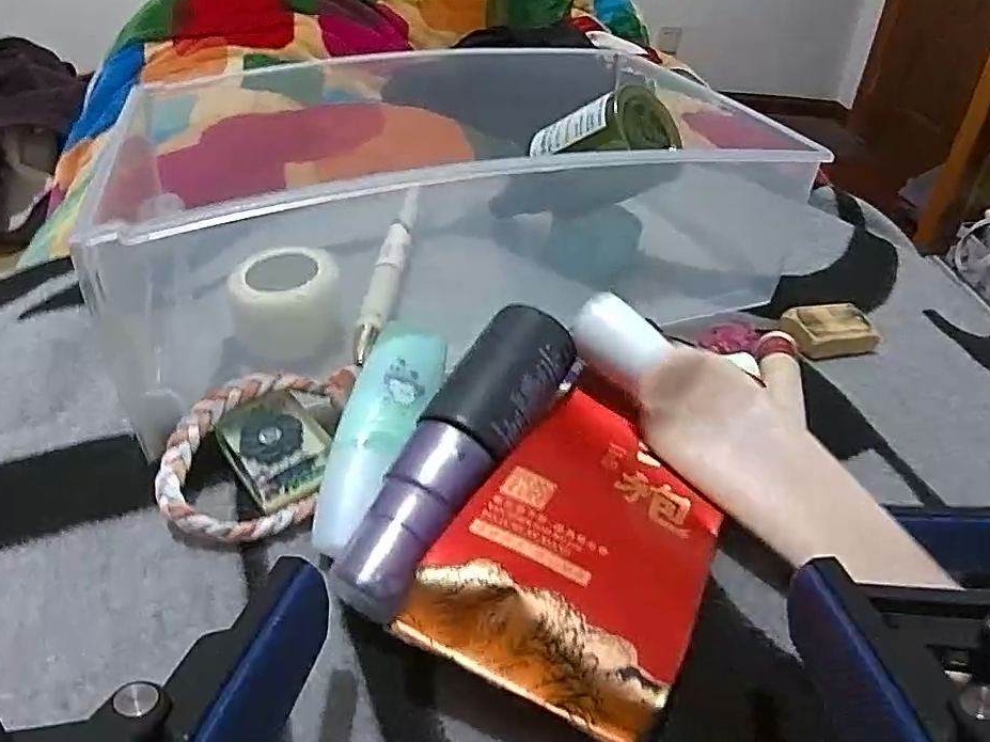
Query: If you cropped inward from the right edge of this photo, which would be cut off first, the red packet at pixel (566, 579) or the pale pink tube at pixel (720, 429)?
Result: the pale pink tube
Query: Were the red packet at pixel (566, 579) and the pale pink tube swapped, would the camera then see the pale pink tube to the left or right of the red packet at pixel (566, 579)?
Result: left
